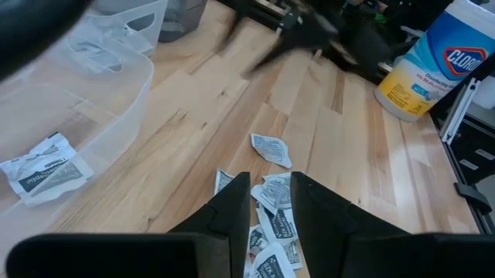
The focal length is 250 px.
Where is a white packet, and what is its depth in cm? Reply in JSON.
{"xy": [271, 147], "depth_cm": 31.3}
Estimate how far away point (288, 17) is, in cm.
61.0
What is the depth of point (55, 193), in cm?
18.6
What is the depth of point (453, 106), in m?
0.53
